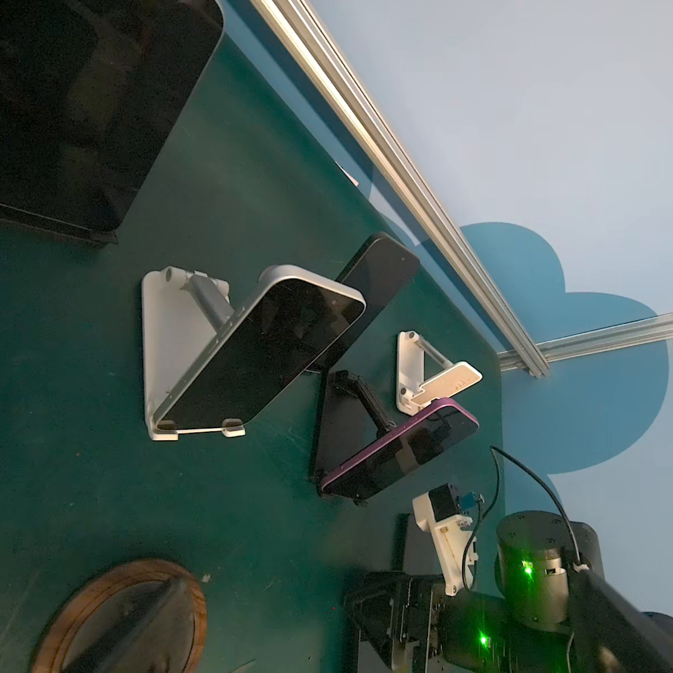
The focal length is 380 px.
sideways offset the purple-edged phone near (x=443, y=424) vs gripper 5.4 cm right to line up with the purple-edged phone near (x=443, y=424).
Along the approach axis only, how far from the fingertips to the purple-edged phone near (x=443, y=424)? That'd be 20.2 cm.
